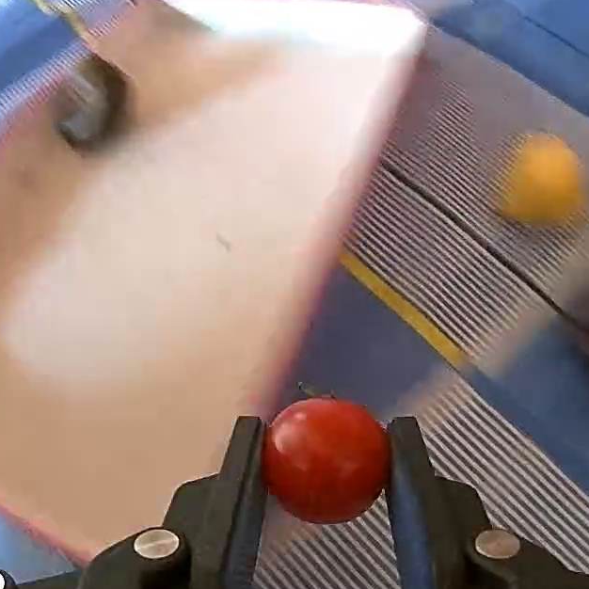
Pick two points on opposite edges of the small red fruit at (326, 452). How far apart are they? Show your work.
Actual size ~ 2.6 cm
Opposite edges: (326, 396), (326, 524)
Size in the image = 524 - 396 = 128 px
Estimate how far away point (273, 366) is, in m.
0.183
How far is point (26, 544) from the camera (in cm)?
19.0
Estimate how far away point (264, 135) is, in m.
0.285
